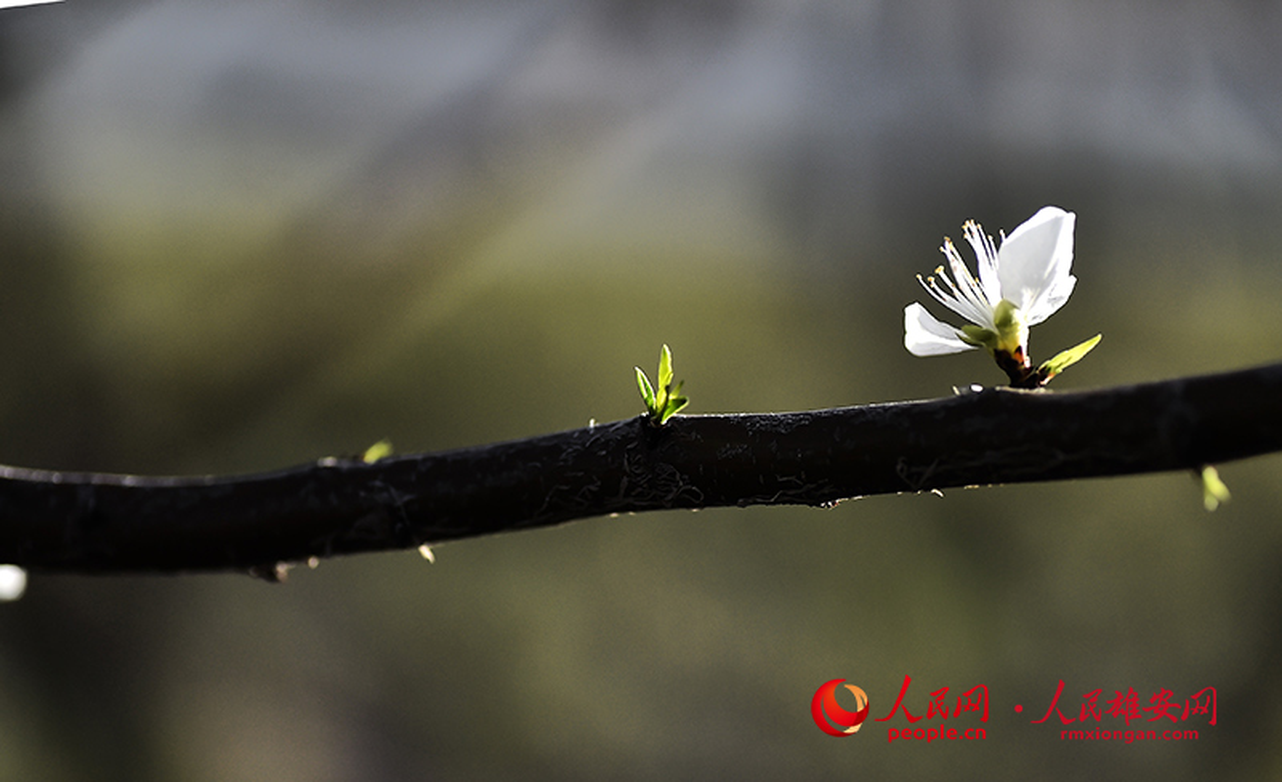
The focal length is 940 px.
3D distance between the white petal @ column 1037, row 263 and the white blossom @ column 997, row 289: 1 cm.
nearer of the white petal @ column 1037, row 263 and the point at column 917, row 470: The point at column 917, row 470.
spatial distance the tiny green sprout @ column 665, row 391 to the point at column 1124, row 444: 4 cm.
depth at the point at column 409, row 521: 9 cm.
